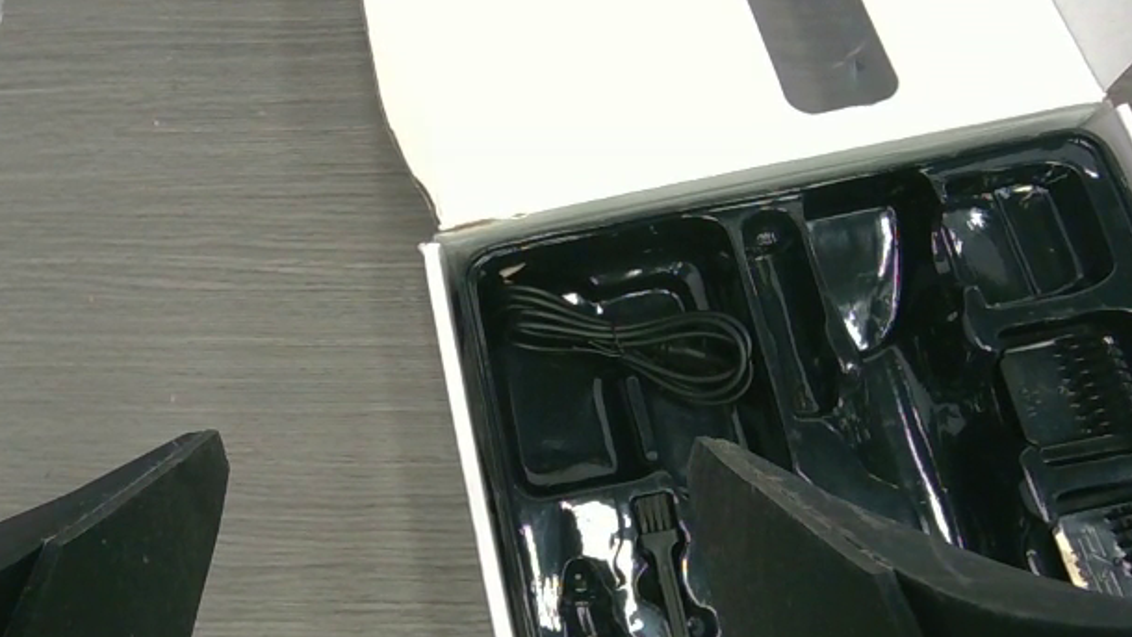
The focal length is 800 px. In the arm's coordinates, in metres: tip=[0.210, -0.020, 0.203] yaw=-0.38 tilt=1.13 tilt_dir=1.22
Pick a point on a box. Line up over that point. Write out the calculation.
Box: pixel (663, 62)
Where the gripper would land: (483, 502)
Error right in the picture: about 0.072 m
Error up in the picture: about 0.173 m
Picture right, in the arm's axes = (cos(yaw), sin(yaw)) = (cos(-0.38), sin(-0.38)) = (0.929, -0.371)
Picture up, in the arm's axes = (-sin(yaw), cos(yaw)) = (0.371, 0.929)
Move = error right * picture right + error up * picture up = 0.072 * (0.929, -0.371) + 0.173 * (0.371, 0.929) = (0.131, 0.134) m
Target = tip + move = (0.210, -0.020) + (0.131, 0.134) = (0.341, 0.114) m
Length of the move = sqrt(0.131^2 + 0.134^2) = 0.187 m
Already lined up (within 0.02 m)? 0.187 >= 0.02, so no
